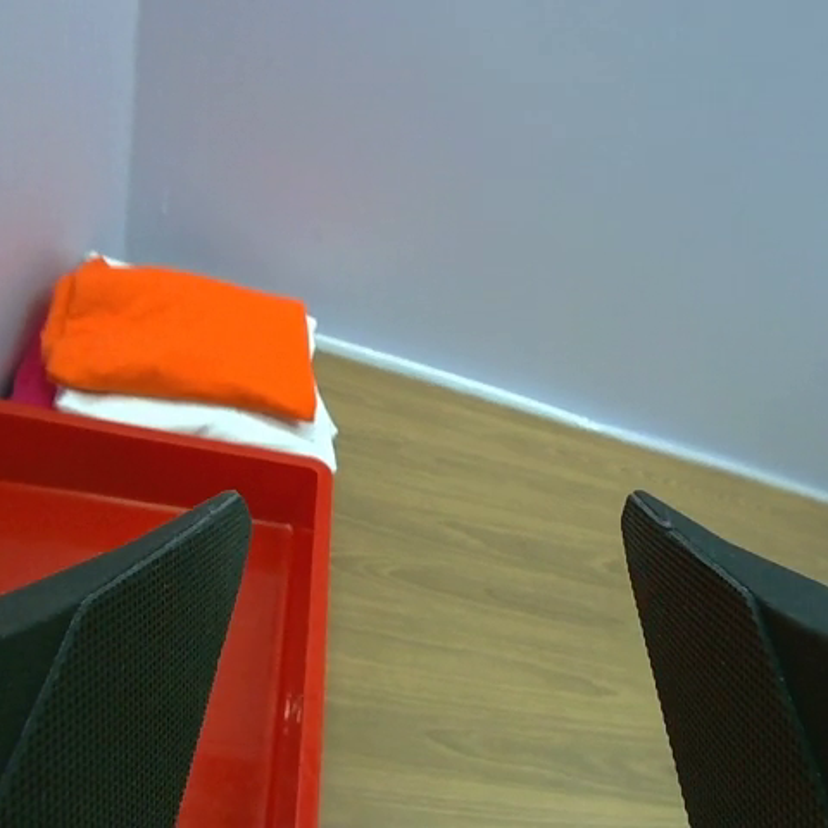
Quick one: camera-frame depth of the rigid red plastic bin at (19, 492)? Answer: In camera coordinates, the rigid red plastic bin at (19, 492) has a depth of 538 millimeters.
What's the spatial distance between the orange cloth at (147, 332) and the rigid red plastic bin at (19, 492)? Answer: Measured point to point, the orange cloth at (147, 332) and the rigid red plastic bin at (19, 492) are 165 millimeters apart.
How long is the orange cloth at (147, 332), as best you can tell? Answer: In real life, the orange cloth at (147, 332) is about 224 millimeters long.
